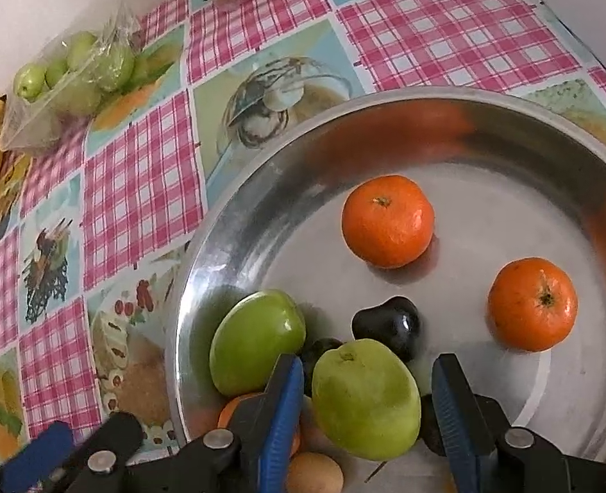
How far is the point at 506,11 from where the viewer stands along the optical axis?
7.83 inches

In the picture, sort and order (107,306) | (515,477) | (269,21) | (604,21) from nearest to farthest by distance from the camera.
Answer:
(515,477)
(604,21)
(107,306)
(269,21)

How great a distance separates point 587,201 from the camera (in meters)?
0.14

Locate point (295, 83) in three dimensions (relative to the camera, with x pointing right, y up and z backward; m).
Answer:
(-0.008, 0.105, -0.241)

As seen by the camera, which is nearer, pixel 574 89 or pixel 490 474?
pixel 490 474

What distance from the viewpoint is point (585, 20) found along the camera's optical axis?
160 mm

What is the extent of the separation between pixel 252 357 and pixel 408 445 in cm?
7.3

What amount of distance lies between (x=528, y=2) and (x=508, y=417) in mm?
254

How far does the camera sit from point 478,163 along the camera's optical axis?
0.560 ft

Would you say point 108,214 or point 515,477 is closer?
point 515,477

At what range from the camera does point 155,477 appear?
0.07 meters

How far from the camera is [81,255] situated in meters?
0.28

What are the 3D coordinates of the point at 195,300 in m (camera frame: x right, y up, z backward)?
(-0.053, -0.026, -0.187)

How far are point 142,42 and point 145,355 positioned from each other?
0.32m

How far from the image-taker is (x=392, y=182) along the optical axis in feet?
0.52

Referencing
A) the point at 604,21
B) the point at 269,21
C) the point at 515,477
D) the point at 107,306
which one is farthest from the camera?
the point at 269,21

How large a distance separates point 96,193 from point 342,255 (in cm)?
22.2

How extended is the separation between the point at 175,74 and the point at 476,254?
10.65 inches

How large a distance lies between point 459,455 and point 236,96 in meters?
0.25

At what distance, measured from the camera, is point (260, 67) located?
0.26m

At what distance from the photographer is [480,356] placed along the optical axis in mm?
152

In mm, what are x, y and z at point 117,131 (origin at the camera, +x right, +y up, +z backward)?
(-163, 99, -305)

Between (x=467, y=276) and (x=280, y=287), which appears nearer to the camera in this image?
(x=467, y=276)
